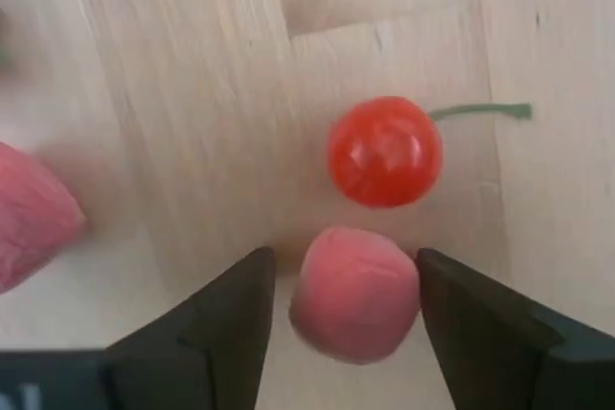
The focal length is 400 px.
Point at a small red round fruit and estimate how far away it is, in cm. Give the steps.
Position in the image: (385, 141)
Endpoints: (329, 159), (441, 145)
Size in pixels = sqrt((441 - 329)^2 + (159 - 145)^2) = 113 px
Physical size ≈ 2.4 cm
Depth = focal length * physical size / size in pixels = 400 * 2.4 / 113 = 8.5 cm
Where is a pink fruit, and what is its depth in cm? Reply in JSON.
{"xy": [0, 216], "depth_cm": 8.3}
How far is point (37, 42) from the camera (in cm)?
9.9
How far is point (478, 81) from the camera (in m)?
0.101
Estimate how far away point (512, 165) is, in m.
0.105
